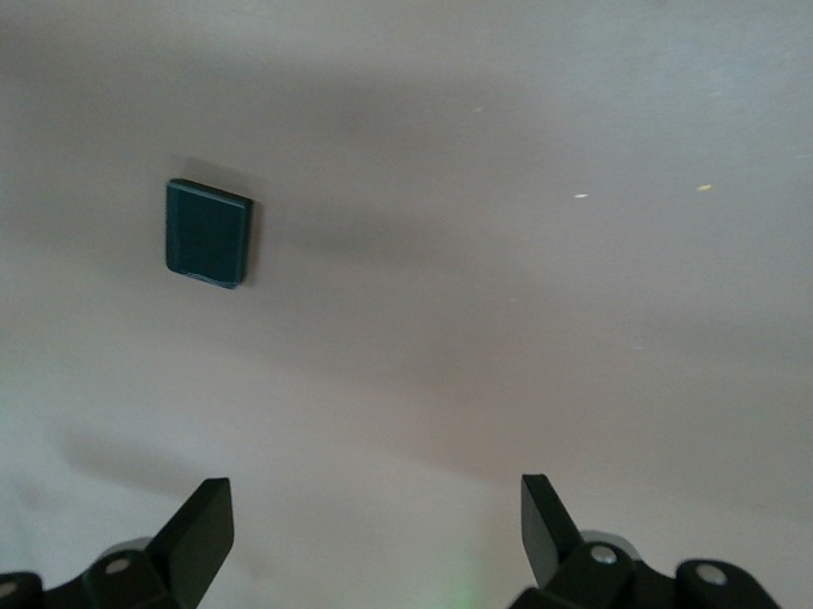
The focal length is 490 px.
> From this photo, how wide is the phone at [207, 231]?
About 8 centimetres
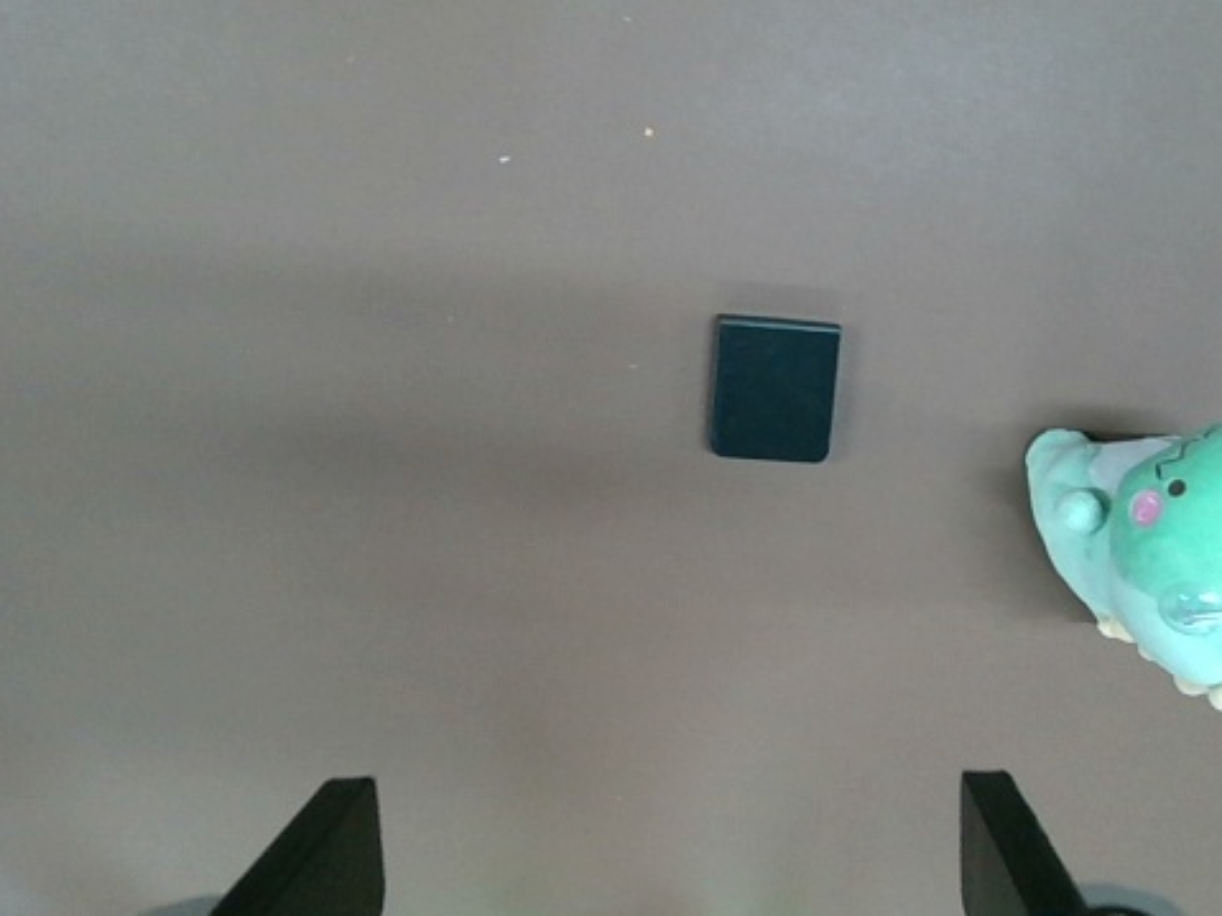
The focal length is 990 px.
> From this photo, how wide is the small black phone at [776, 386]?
About 7 centimetres
